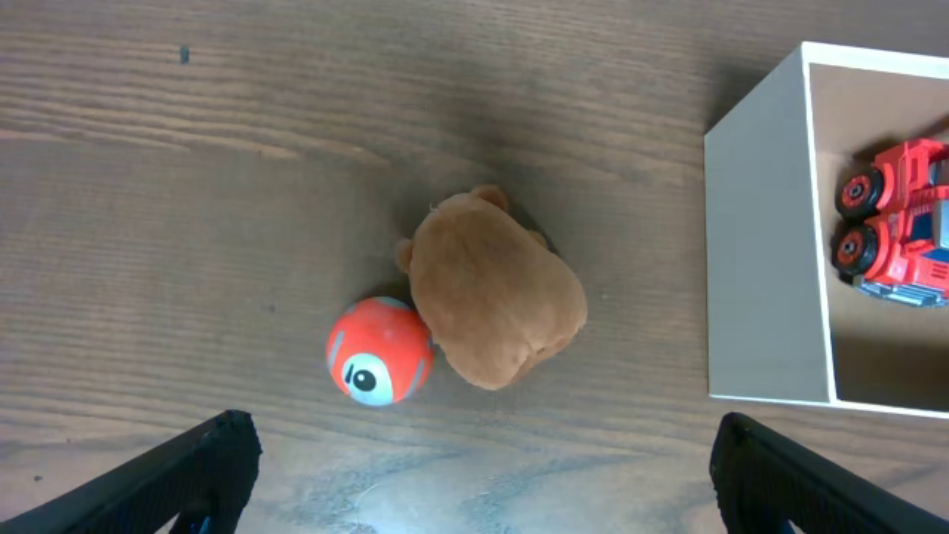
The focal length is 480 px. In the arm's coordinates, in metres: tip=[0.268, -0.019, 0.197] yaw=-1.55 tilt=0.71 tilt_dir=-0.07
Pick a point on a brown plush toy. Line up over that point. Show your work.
Brown plush toy: pixel (498, 297)
Spot straight below the gripper: (450, 406)
Gap right in the picture: about 0.020 m
Gap up in the picture: about 0.052 m
Picture right, in the arm's axes = (cos(yaw), sin(yaw)) = (cos(-1.55), sin(-1.55)) = (0.021, -1.000)
Picture up, in the arm's axes = (-sin(yaw), cos(yaw)) = (1.000, 0.021)
Move = gap right * picture right + gap up * picture up = 0.020 * (0.021, -1.000) + 0.052 * (1.000, 0.021) = (0.052, -0.019) m
Goal = tip + move = (0.268, -0.019) + (0.052, -0.019) = (0.320, -0.038) m
Length of the move = sqrt(0.052^2 + (-0.019)^2) = 0.055 m
Lined up before moving (within 0.02 m)? 0.055 >= 0.02, so no
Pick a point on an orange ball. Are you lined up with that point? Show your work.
Orange ball: pixel (380, 353)
Spot straight below the gripper: (450, 406)
Gap right in the picture: about -0.037 m
Gap up in the picture: about 0.027 m
Picture right, in the arm's axes = (cos(yaw), sin(yaw)) = (cos(-1.55), sin(-1.55)) = (0.021, -1.000)
Picture up, in the arm's axes = (-sin(yaw), cos(yaw)) = (1.000, 0.021)
Move = gap right * picture right + gap up * picture up = -0.037 * (0.021, -1.000) + 0.027 * (1.000, 0.021) = (0.026, 0.038) m
Goal = tip + move = (0.268, -0.019) + (0.026, 0.038) = (0.294, 0.019) m
Length of the move = sqrt(0.026^2 + 0.038^2) = 0.046 m
Lined up (within 0.02 m)? 0.046 >= 0.02, so no
